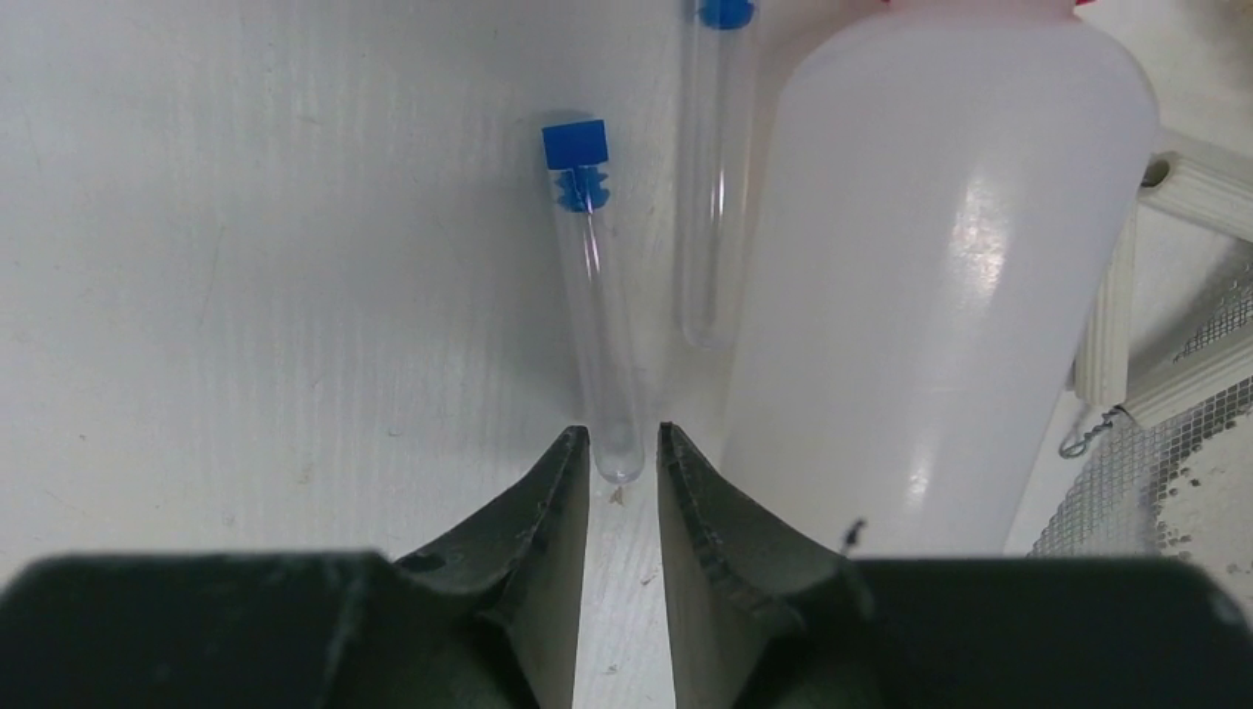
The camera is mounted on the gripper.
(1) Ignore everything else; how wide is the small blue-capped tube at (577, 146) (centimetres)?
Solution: 1.3
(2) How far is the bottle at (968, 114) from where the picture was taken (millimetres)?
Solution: 92
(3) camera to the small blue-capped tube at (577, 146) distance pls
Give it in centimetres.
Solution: 12.8
